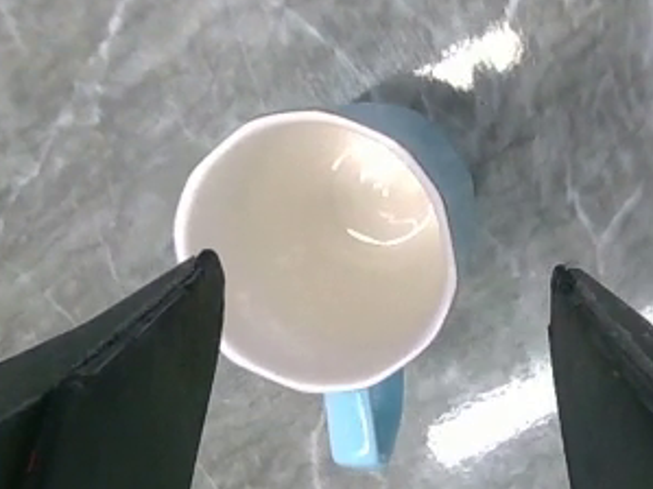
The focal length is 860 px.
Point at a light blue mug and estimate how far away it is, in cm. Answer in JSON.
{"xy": [337, 212], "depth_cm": 34.6}
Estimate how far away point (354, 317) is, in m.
0.265
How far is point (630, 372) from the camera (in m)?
0.096
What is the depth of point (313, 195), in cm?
31.1
